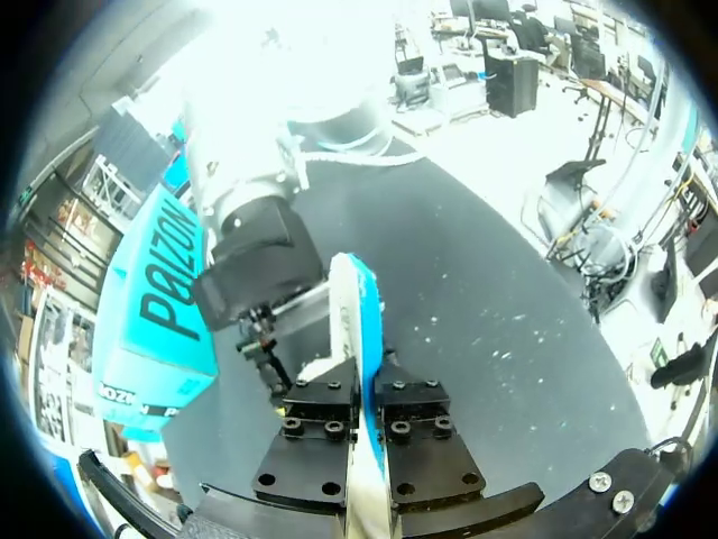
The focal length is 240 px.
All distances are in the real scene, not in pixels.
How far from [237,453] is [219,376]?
0.110 m

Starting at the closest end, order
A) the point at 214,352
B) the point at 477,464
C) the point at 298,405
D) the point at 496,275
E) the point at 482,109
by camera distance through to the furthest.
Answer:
the point at 298,405 → the point at 477,464 → the point at 496,275 → the point at 214,352 → the point at 482,109

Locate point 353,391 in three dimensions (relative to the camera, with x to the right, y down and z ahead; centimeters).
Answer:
(-0.5, 4.5, 8.6)

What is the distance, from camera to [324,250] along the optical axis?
0.957 ft

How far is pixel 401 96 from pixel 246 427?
238.1 cm

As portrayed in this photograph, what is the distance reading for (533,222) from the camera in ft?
2.601

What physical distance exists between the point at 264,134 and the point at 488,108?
2.129 meters

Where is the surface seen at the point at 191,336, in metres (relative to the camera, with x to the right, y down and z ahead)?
(-0.240, 0.083, 0.255)

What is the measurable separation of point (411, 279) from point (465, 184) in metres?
0.148

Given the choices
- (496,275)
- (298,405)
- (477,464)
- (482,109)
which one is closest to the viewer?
(298,405)

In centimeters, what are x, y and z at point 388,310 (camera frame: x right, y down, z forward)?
(2.3, 3.4, 23.1)

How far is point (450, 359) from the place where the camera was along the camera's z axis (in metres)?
0.192

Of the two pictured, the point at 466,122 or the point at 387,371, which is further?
the point at 466,122

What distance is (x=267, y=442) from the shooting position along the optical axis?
0.203 meters

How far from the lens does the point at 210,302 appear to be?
0.103 meters

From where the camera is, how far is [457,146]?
1.324 metres

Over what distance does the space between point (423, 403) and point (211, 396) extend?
1.062 feet

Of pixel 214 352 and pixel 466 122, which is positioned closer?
pixel 214 352

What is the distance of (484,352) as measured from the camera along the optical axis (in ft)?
0.604

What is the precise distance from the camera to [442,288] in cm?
22.3

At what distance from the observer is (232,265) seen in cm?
10.8

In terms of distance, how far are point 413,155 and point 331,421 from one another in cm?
35.5

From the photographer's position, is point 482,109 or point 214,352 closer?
point 214,352
